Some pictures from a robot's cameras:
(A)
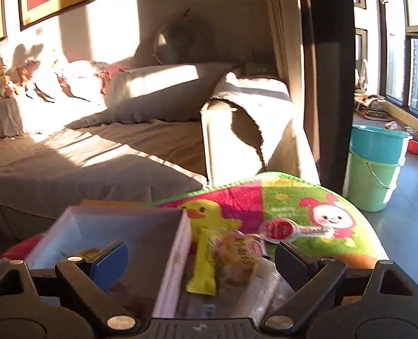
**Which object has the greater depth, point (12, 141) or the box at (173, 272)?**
point (12, 141)

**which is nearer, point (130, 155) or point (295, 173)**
point (295, 173)

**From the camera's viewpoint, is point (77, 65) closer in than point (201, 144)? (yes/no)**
no

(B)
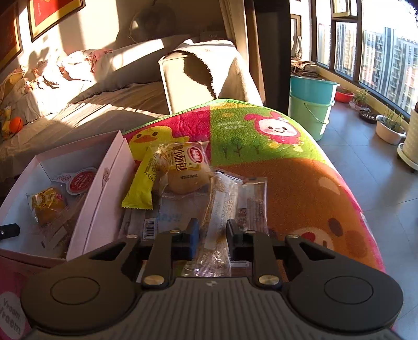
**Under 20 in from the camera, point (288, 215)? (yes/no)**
yes

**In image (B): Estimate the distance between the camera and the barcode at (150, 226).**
around 7.5 in

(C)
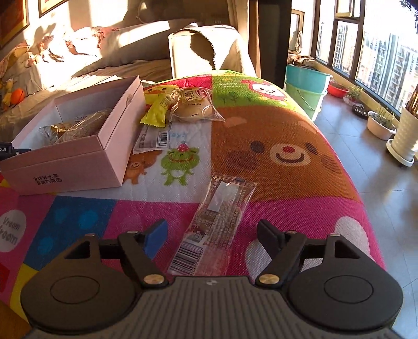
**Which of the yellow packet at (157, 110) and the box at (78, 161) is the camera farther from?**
the yellow packet

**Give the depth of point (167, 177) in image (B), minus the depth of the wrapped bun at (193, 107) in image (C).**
-1.8 in

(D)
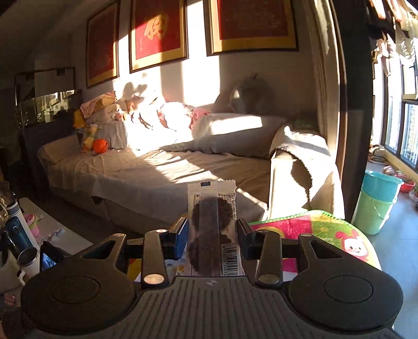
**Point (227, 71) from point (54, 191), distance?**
around 85.5 in

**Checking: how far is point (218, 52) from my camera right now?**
around 52.9 in

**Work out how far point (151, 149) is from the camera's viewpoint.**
around 64.9 in

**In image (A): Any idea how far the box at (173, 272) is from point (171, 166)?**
around 22.5 in

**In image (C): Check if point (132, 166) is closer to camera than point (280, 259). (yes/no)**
no

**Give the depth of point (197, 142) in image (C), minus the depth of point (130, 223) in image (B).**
2.2 in

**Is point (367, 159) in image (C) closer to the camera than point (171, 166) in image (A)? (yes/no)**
no

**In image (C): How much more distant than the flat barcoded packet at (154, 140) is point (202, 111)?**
around 1.4 in

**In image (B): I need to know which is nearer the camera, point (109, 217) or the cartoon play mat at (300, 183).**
point (109, 217)

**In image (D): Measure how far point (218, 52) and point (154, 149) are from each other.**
around 38.7 in

